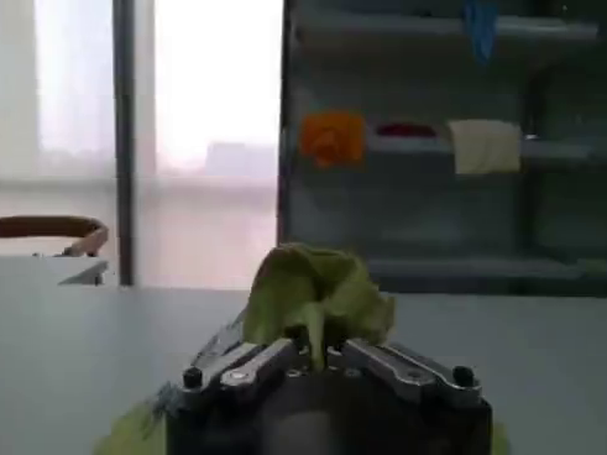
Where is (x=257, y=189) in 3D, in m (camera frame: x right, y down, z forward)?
(-0.197, -0.161, 1.739)

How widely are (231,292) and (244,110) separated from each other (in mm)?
1220

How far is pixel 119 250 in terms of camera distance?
1752 mm

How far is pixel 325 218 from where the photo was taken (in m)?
1.545

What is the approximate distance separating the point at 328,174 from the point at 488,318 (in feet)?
3.357

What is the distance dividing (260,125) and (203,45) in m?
0.402

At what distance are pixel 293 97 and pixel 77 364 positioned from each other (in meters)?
1.296

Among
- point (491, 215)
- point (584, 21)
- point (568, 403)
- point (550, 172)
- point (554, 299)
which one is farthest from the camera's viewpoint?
point (491, 215)

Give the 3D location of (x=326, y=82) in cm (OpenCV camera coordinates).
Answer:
(8.5, -53.6, 151.3)

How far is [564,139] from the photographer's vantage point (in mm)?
1354

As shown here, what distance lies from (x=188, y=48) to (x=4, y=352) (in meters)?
1.553

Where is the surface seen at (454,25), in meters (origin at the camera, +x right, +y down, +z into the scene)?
(0.430, -0.577, 1.178)

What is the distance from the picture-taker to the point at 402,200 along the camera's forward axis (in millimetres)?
1553

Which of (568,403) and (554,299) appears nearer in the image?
(568,403)

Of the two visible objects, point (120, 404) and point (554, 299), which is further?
point (554, 299)

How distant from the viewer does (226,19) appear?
5.460ft

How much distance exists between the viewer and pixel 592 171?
1.296 metres

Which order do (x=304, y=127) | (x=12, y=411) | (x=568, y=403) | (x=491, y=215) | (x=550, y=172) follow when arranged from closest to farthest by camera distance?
(x=12, y=411)
(x=568, y=403)
(x=304, y=127)
(x=550, y=172)
(x=491, y=215)

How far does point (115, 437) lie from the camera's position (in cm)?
27.5

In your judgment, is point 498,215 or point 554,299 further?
point 498,215

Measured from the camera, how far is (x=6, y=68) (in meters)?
1.672

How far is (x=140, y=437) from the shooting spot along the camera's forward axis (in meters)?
0.278

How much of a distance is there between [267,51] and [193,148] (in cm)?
50.6
